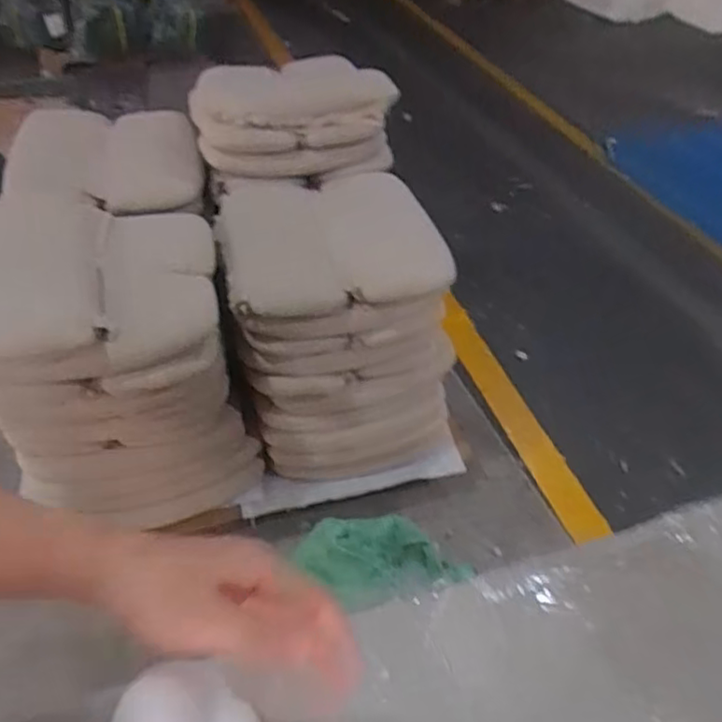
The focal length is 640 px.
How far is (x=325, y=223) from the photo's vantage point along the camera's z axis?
5.303 ft

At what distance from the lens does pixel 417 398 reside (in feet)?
4.949

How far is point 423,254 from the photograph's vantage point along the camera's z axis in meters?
1.654

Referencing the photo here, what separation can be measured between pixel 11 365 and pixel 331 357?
587mm

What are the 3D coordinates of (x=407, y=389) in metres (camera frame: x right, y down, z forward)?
(0.106, 0.062, 1.481)

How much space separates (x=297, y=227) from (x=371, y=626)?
1167mm

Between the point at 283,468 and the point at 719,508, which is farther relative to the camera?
the point at 283,468

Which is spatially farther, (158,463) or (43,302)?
(158,463)

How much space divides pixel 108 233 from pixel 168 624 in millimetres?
1148

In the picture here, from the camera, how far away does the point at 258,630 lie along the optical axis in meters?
0.361

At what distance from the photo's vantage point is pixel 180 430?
50.62 inches

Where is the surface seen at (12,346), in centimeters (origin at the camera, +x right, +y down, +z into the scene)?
(-57.8, -2.4, 104.8)

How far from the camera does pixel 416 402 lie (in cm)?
151.4

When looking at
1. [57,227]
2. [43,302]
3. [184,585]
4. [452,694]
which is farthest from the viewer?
[57,227]

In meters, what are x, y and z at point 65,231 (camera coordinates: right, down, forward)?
(-0.624, -0.274, 1.323)

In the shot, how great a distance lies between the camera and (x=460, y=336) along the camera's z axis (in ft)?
6.892

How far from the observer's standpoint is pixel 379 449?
153.1 cm

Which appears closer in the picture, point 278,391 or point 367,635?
point 367,635

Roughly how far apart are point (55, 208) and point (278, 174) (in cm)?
50.2

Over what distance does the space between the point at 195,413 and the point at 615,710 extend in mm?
871

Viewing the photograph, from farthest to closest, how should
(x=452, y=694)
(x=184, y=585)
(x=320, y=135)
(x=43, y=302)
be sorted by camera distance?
(x=320, y=135) > (x=43, y=302) > (x=452, y=694) > (x=184, y=585)

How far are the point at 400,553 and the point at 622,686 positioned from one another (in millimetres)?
323

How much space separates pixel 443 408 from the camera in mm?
1592
